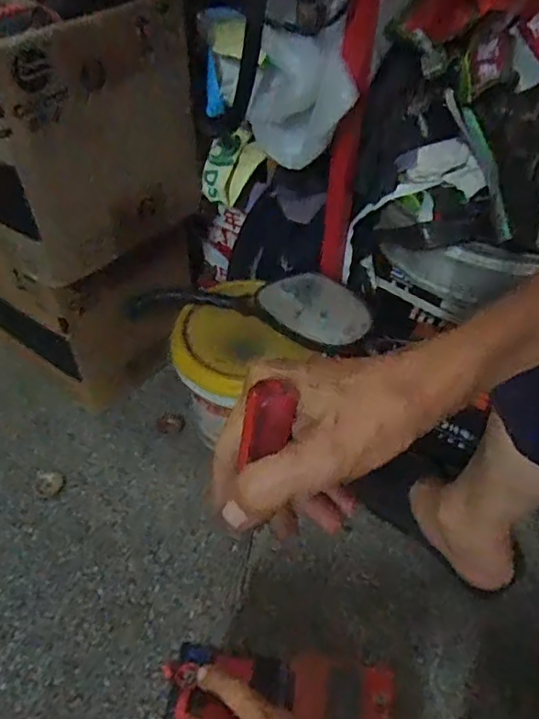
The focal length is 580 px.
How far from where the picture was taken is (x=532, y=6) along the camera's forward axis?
0.600 m

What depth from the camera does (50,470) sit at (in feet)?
2.358

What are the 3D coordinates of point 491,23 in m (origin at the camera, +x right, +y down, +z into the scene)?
(0.233, -0.353, 0.605)

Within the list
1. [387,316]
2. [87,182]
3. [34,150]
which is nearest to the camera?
[34,150]

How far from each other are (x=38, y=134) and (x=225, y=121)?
22.3 cm

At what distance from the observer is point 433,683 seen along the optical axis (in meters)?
0.574

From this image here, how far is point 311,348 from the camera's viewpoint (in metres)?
0.626

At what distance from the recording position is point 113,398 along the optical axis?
0.782 m

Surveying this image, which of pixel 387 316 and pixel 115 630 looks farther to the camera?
pixel 387 316

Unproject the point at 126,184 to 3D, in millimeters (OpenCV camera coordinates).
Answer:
(-143, -175, 578)

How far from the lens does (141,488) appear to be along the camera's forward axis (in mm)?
708

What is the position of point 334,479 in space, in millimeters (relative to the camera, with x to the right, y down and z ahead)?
(27, 51, 245)

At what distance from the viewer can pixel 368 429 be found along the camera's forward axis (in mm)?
246

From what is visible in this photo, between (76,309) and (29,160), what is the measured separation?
0.197 metres

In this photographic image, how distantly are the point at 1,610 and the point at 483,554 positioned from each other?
0.498 meters

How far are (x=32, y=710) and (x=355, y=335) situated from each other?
481 millimetres

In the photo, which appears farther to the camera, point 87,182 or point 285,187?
point 285,187

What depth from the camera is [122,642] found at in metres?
0.588

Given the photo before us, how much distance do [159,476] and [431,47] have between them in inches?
21.78

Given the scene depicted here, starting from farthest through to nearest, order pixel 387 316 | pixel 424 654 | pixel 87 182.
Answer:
pixel 387 316 > pixel 424 654 > pixel 87 182

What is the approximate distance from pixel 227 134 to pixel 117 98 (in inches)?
5.92

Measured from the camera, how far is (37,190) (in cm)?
50.2
